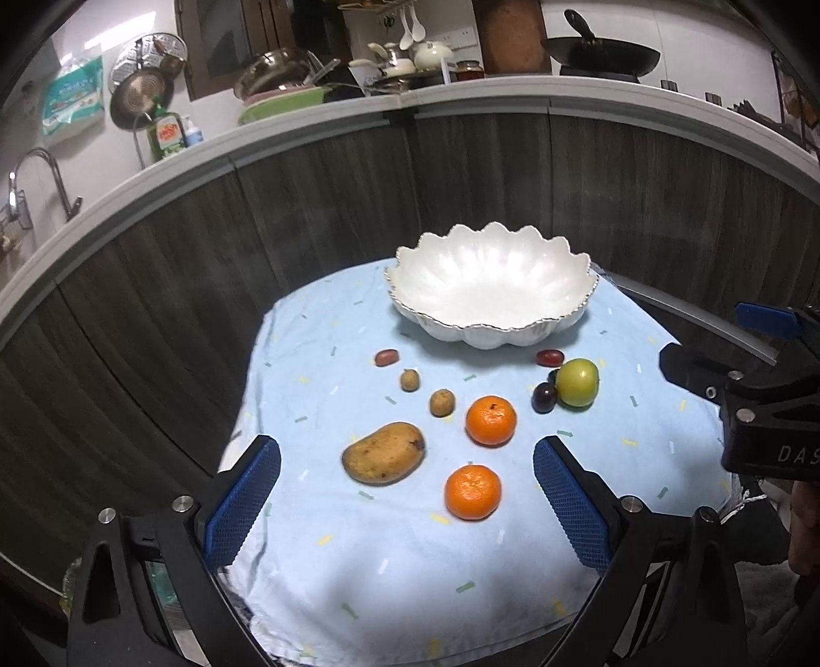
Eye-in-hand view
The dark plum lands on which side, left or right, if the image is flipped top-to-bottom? Right.
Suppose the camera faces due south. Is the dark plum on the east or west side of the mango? West.
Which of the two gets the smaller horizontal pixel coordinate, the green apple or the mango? The mango.
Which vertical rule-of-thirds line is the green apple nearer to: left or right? Right.
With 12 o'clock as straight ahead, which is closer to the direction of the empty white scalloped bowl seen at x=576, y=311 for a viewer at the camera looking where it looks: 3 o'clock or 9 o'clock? 3 o'clock.
